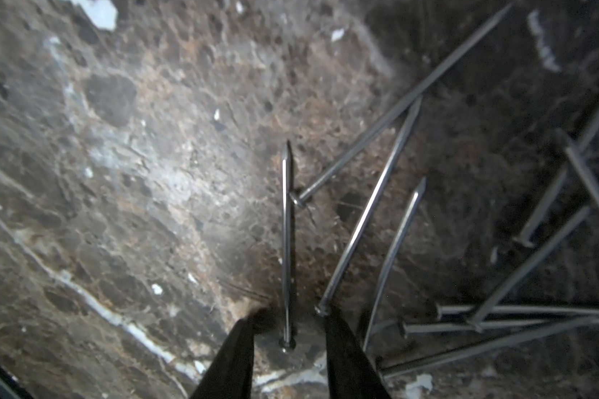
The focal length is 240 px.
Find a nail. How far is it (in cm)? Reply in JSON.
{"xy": [402, 136], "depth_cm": 7.4}
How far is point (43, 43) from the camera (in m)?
0.075
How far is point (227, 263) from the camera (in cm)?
9.2
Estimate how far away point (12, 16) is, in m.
0.074
